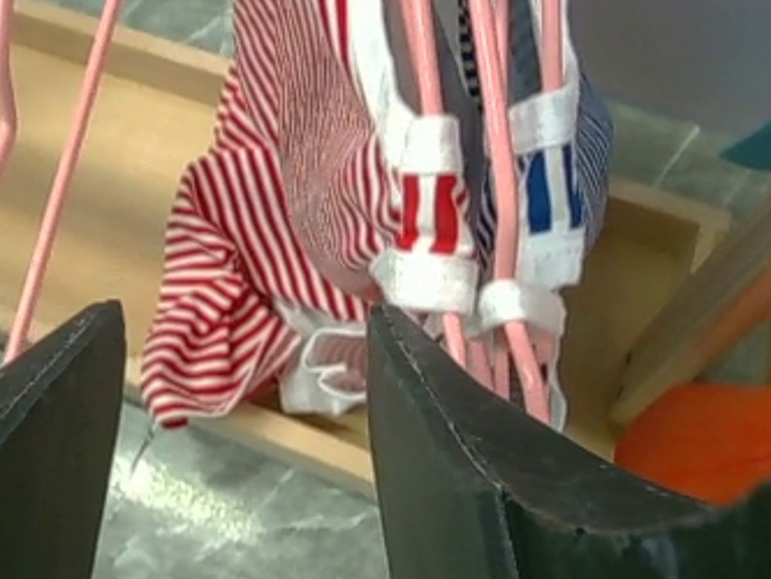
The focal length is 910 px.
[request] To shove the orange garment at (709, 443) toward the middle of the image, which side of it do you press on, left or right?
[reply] right
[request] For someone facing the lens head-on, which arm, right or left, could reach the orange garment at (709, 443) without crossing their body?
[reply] left
